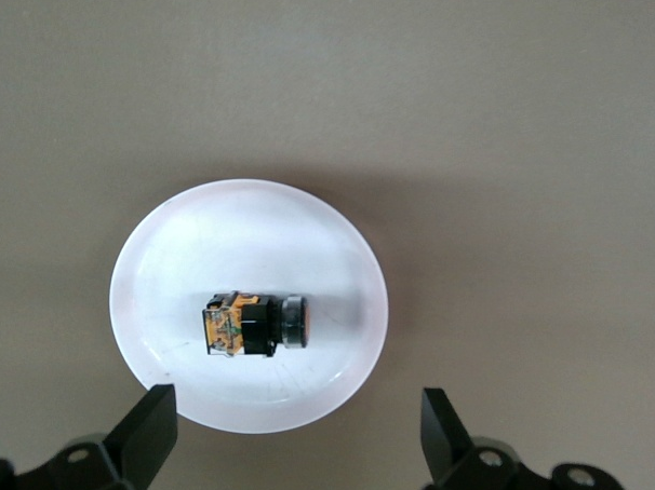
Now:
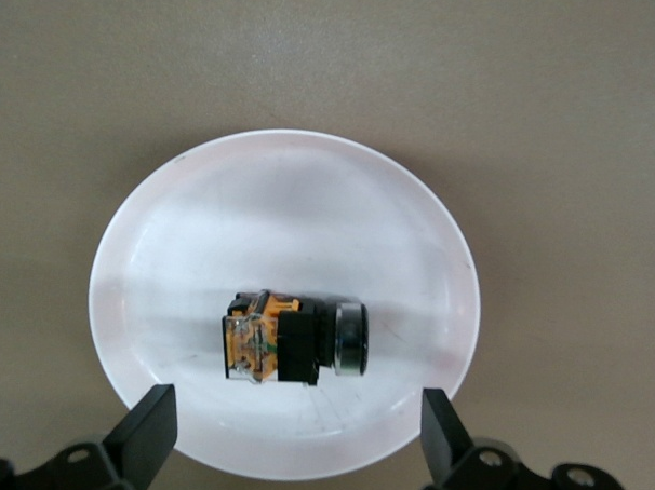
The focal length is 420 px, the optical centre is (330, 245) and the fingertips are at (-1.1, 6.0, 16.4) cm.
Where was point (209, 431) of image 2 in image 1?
[200, 400]
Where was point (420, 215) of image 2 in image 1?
[340, 231]
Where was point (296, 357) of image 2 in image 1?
[256, 336]
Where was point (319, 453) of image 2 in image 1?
[284, 412]
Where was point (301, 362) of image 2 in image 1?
[259, 340]
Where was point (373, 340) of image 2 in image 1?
[314, 323]
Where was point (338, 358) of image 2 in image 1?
[285, 335]
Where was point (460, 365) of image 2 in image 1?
[379, 338]
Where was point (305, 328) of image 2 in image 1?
[260, 315]
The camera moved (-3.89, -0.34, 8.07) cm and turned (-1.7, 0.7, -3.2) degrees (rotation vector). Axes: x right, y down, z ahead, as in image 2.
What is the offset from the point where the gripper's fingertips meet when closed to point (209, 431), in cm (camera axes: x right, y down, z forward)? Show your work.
Same point in image 1: (200, 400)
Lens distortion: small
Corrected for the turn = (200, 400) rotated by (1.7, -0.7, 3.2) degrees = (188, 379)
Parallax in y = 379 - 431 = -52 px
Pixels from centre = 379 - 245 = 134 px
Depth = (focal length * move down - pixels from centre * move ahead) / parallax = (420 * (-0.34) - 134 * 8.07) / (-52) = (-142.8 - 1081.38) / (-52) = -1224.18 / (-52) = 23.5 cm
Right of the camera = (x - centre x) * depth / focal length = (209 - 330) * 23.5 / 420 = -6.8 cm
Down from the camera = (y - centre y) * depth / focal length = (431 - 245) * 23.5 / 420 = 10.4 cm
From the fingertips = (right, down, depth) - fingertips = (-6.8, 10.4, 23.5) - (-1.1, 6.0, 16.4) = (-5.7, 4.4, 7.1) cm
Between the fingers? no
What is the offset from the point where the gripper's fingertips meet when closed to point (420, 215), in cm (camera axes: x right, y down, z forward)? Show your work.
Same point in image 1: (340, 231)
Lens distortion: small
Corrected for the turn = (340, 231) rotated by (1.7, -0.7, 3.2) degrees = (336, 219)
Parallax in x = 336 - 420 = -84 px
Pixels from centre = 336 - 330 = 6 px
Depth = (focal length * move right - pixels from centre * move ahead) / parallax = (420 * (-3.89) - 6 * 8.07) / (-84) = (-1633.8 - 48.42) / (-84) = -1682.22 / (-84) = 20.0 cm
Right of the camera = (x - centre x) * depth / focal length = (420 - 330) * 20.0 / 420 = 4.3 cm
Down from the camera = (y - centre y) * depth / focal length = (215 - 245) * 20.0 / 420 = -1.4 cm
From the fingertips = (right, down, depth) - fingertips = (4.3, -1.4, 20.0) - (-1.1, 6.0, 16.4) = (5.4, -7.4, 3.6) cm
Between the fingers? no
